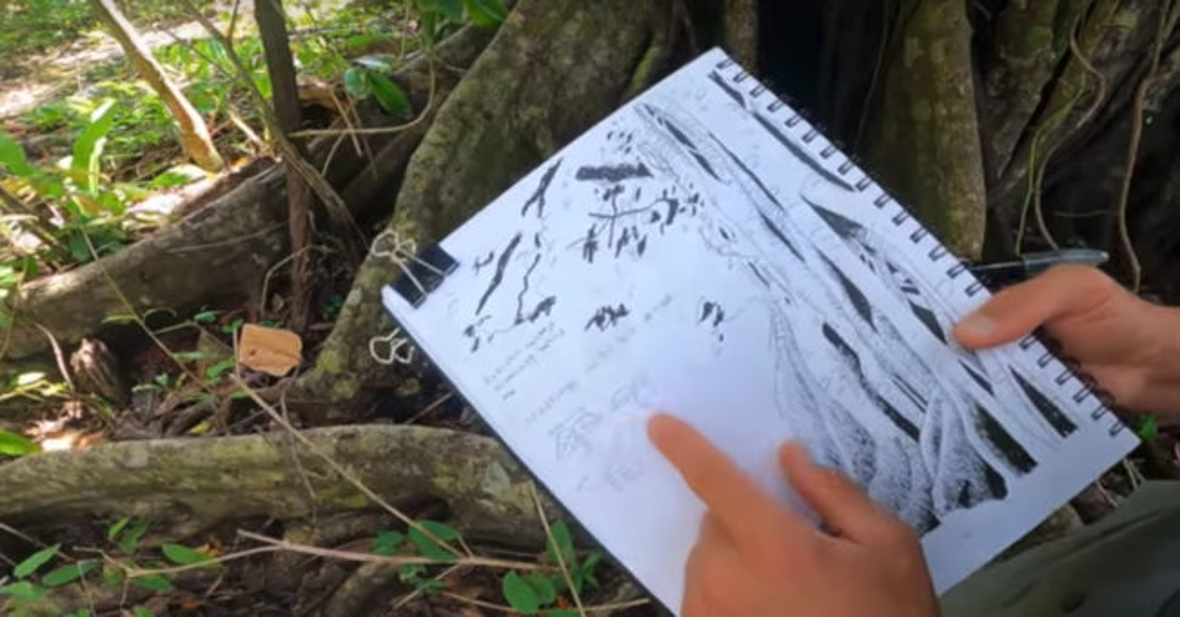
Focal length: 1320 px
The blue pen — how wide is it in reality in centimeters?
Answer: Approx. 0.8 centimeters
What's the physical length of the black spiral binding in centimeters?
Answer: Approx. 20.6 centimeters
